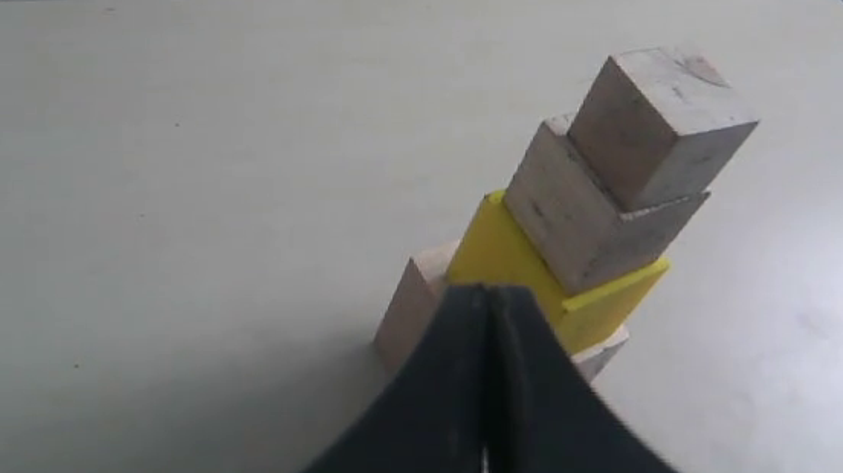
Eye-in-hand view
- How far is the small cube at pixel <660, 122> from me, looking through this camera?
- roughly 24.0 centimeters
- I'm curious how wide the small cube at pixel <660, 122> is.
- roughly 5.4 centimeters
